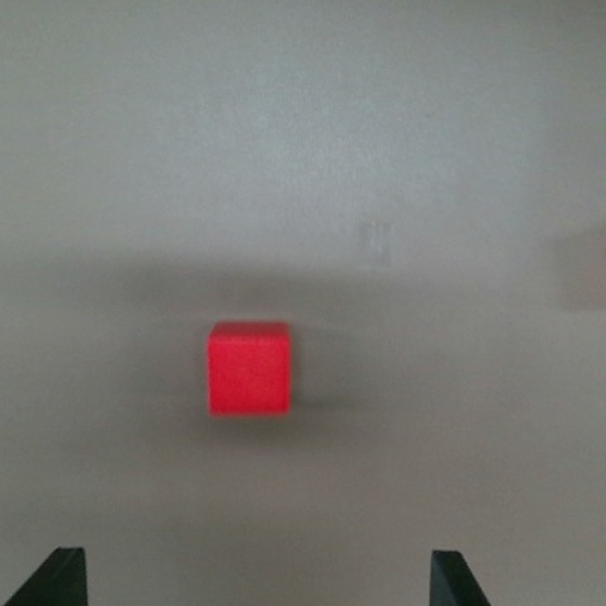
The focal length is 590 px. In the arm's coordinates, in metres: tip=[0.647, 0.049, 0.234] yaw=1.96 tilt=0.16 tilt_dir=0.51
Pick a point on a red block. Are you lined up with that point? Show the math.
Red block: pixel (250, 351)
Going straight down, the gripper lands at: (272, 365)
Offset right in the image ~ -0.014 m
Offset up in the image ~ 0.009 m
Image right, in the arm's axes = (cos(yaw), sin(yaw)) = (cos(1.96), sin(1.96)) = (-0.379, 0.925)
Image up, in the arm's axes = (-sin(yaw), cos(yaw)) = (-0.925, -0.379)
Move = offset right * image right + offset up * image up = -0.014 * (-0.379, 0.925) + 0.009 * (-0.925, -0.379) = (-0.003, -0.016) m
New position = tip + move = (0.647, 0.049) + (-0.003, -0.016) = (0.644, 0.033) m
Distance to move = sqrt((-0.003)**2 + (-0.016)**2) = 0.016 m
Lined up (within 0.02 m)? 0.016 < 0.02, so yes
